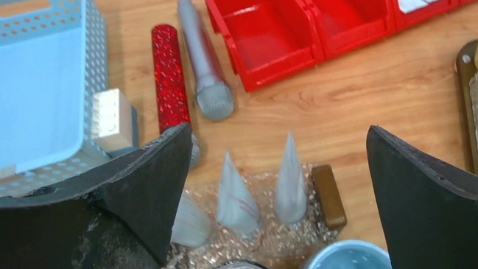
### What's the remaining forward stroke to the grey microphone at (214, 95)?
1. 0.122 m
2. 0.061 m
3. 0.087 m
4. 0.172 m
4. 0.172 m

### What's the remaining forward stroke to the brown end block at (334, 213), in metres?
0.019 m

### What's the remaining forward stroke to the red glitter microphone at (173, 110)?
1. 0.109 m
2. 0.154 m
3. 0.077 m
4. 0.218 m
2. 0.154 m

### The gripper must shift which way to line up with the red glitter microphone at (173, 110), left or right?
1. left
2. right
1. left

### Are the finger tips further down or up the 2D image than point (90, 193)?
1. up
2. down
1. up

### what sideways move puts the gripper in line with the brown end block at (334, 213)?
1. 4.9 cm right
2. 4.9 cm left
1. 4.9 cm right

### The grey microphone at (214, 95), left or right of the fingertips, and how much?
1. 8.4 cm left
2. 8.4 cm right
1. 8.4 cm left

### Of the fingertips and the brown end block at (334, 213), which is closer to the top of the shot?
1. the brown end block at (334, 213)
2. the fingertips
2. the fingertips

